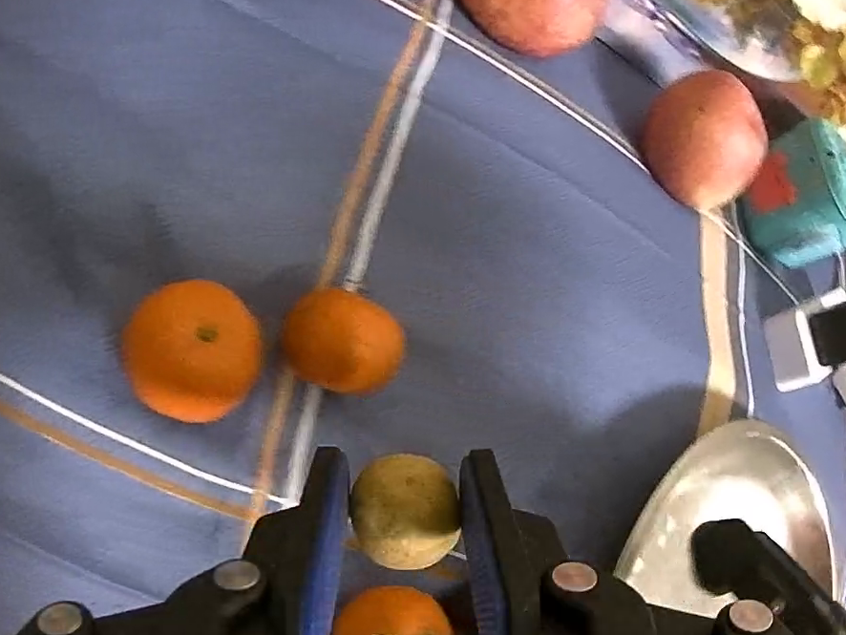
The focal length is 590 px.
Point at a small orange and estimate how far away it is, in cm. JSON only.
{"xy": [193, 351], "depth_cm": 14.6}
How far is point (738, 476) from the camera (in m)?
0.27
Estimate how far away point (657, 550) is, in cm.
23.8
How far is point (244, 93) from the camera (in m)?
0.21
